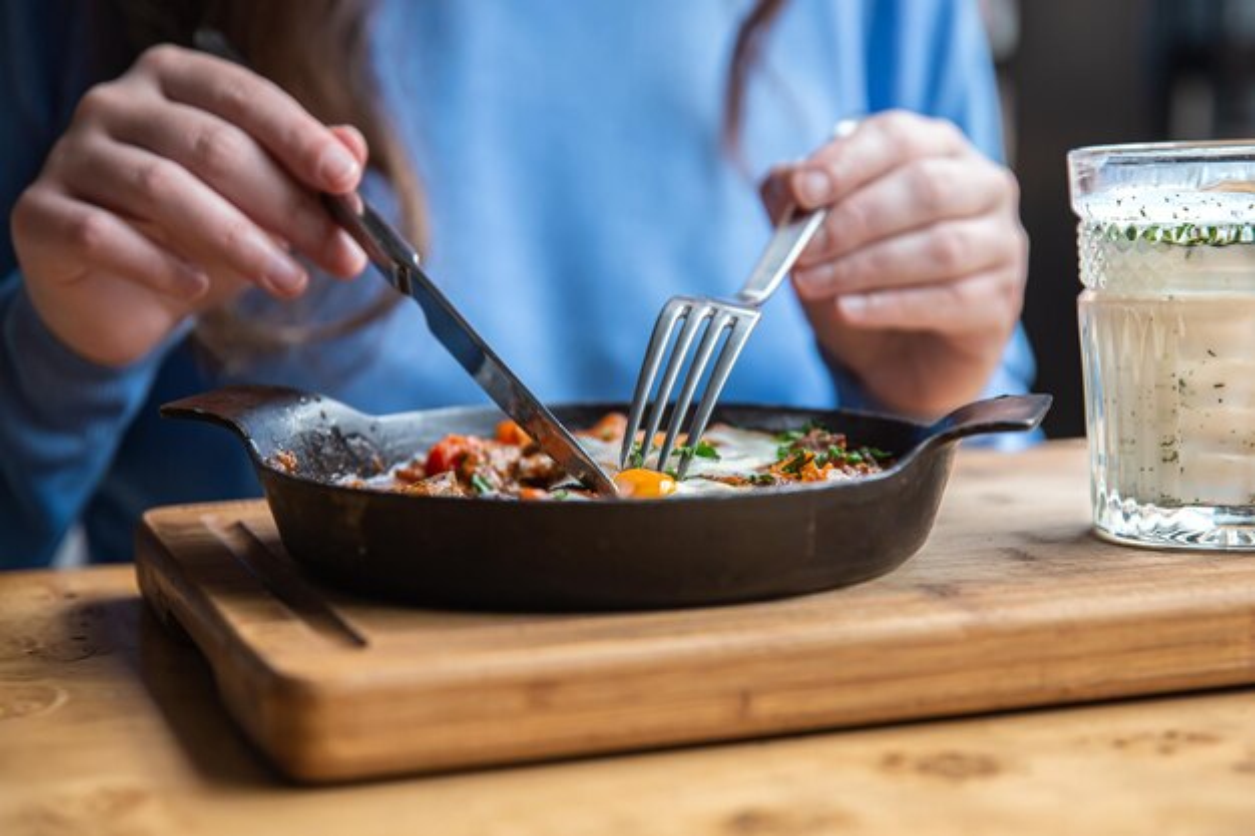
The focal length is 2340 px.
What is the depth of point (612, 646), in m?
0.59
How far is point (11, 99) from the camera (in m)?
1.00
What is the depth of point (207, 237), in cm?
76.2
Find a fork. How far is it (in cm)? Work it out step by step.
Pixel: (716, 325)
Edge pixels: (624, 466), (857, 125)
Span in pixels = √((857 − 624)² + (466 − 125)²) = 413 px
True span ≈ 13.4 cm
Distance = focal length × true span ÷ span in pixels = 2340 × 13.4 ÷ 413 = 75.9 cm
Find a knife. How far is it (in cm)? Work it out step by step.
Pixel: (448, 317)
Edge pixels: (199, 29), (600, 494)
Span in pixels = √((600 − 199)² + (494 − 29)²) = 614 px
True span ≈ 18.6 cm
Distance = focal length × true span ÷ span in pixels = 2340 × 18.6 ÷ 614 = 70.9 cm
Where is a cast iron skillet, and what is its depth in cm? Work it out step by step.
Pixel: (590, 532)
Edge pixels: (163, 411), (1035, 424)
Span in pixels = √((1035 − 163)² + (424 − 411)²) = 872 px
True span ≈ 23.1 cm
Distance = focal length × true span ÷ span in pixels = 2340 × 23.1 ÷ 872 = 62.0 cm
